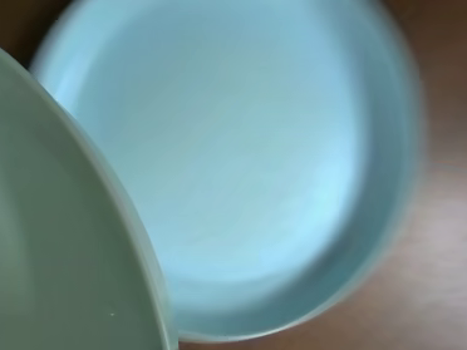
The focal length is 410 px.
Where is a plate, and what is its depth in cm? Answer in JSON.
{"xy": [241, 99], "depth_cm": 21.4}
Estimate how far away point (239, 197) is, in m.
0.220
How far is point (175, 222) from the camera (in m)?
0.221
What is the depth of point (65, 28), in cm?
18.7
